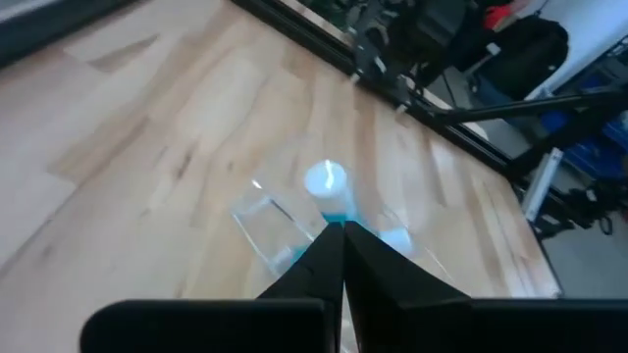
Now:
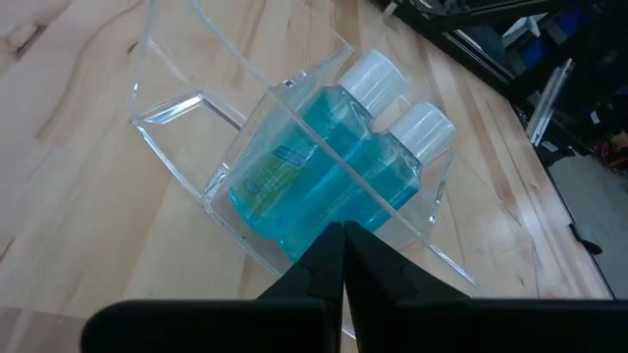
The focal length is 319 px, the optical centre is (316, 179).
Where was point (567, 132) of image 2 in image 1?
[566, 208]
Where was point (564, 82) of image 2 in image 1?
[555, 166]
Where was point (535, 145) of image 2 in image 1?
[530, 220]
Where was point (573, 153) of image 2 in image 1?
[574, 226]
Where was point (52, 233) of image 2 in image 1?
[201, 283]
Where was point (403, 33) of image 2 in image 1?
[411, 127]
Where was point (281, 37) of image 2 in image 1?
[318, 147]
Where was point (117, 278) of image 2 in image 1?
hidden
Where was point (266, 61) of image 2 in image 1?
[308, 167]
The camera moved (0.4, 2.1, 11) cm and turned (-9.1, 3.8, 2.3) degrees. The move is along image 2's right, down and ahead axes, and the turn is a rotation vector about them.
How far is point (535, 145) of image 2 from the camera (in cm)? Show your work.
Match in image 1: (530, 220)
Lens distortion: small
With the camera's turn undone = (530, 220) rotated by (9.1, -3.8, -2.3) degrees = (500, 161)
Shift in x = 500 - 535 = -35 px
Pixels from centre = 500 - 316 = 184 px
Depth = (focal length · move right - pixels from centre · move ahead) / shift = (319 · 0.4 - 184 · 11) / (-35) = (127.6 - 2024) / (-35) = -1896.4 / (-35) = 54.2 cm
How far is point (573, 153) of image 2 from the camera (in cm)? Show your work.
Match in image 1: (574, 226)
Lens distortion: small
With the camera's turn undone = (574, 226) rotated by (9.1, -3.8, -2.3) degrees = (539, 165)
Shift in x = 539 - 573 = -34 px
Pixels from centre = 539 - 316 = 223 px
Depth = (focal length · move right - pixels from centre · move ahead) / shift = (319 · 0.4 - 223 · 11) / (-34) = (127.6 - 2453) / (-34) = -2325.4 / (-34) = 68.4 cm
